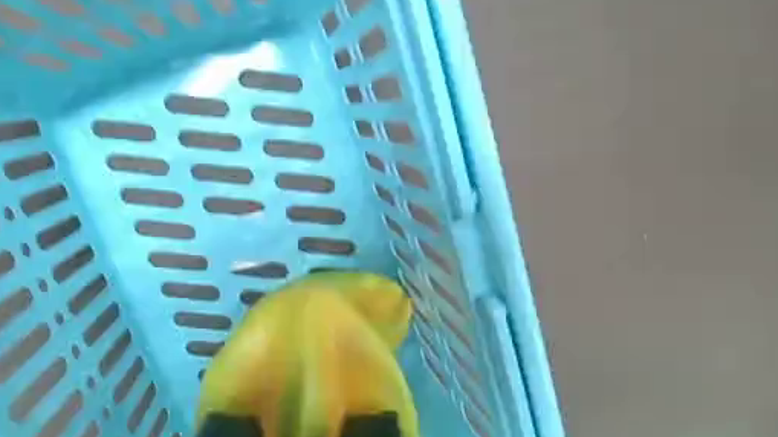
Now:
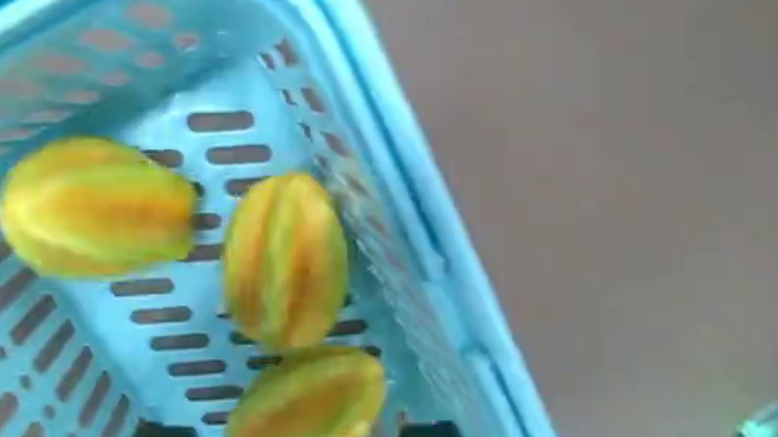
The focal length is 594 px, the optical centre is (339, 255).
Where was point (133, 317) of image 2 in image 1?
[151, 257]
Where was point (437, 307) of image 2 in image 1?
[462, 252]
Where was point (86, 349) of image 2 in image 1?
[100, 278]
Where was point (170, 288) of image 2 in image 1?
[191, 235]
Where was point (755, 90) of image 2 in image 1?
out of view
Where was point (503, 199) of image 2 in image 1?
[527, 206]
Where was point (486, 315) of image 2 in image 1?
[510, 260]
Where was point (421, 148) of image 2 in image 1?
[475, 83]
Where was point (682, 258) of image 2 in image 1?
[692, 297]
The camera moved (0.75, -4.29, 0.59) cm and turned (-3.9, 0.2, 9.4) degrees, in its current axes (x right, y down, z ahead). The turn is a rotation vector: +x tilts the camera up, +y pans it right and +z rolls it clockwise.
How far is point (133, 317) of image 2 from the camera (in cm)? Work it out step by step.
Same point in image 1: (151, 257)
Lens distortion: small
With the camera's turn undone = (151, 257) rotated by (3.9, -0.2, -9.4) degrees = (148, 248)
Disparity in y = 248 - 317 = -69 px
Pixels from centre = 248 - 255 = -7 px
Depth = (focal length * move down - pixels from centre * move ahead) / disparity = (594 * (-4.29) - (-7) * 0.59) / (-69) = (-2548.26 - (-4.13)) / (-69) = -2544.13 / (-69) = 36.9 cm
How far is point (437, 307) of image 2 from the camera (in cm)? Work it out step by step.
Same point in image 1: (462, 252)
Lens distortion: small
With the camera's turn undone = (462, 252) rotated by (3.9, -0.2, -9.4) degrees = (455, 192)
Disparity in y = 192 - 307 = -115 px
Pixels from centre = 192 - 255 = -63 px
Depth = (focal length * move down - pixels from centre * move ahead) / disparity = (594 * (-4.29) - (-63) * 0.59) / (-115) = (-2548.26 - (-37.17)) / (-115) = -2511.09 / (-115) = 21.8 cm
